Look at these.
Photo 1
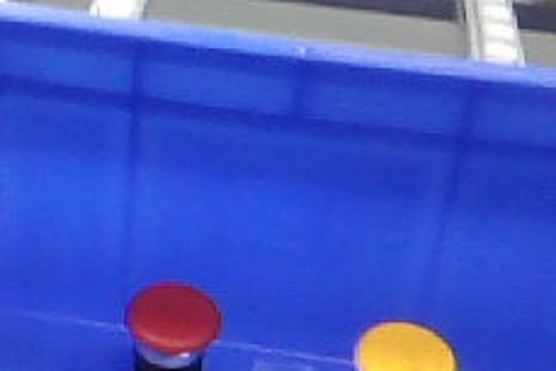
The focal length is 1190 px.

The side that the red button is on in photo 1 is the left.
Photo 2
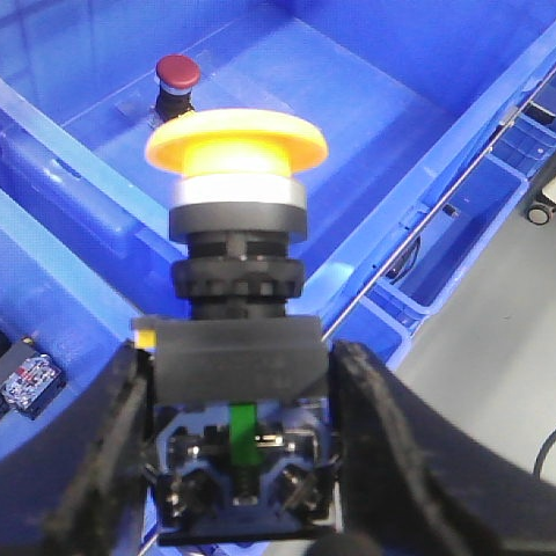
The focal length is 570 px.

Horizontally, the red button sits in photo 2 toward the left.
